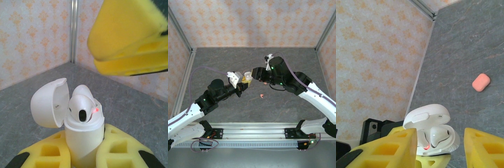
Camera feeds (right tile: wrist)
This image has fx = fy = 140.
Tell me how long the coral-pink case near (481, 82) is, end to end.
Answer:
approximately 6.2 centimetres
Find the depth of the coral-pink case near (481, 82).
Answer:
approximately 45.0 centimetres
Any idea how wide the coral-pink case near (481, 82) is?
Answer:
approximately 4.3 centimetres
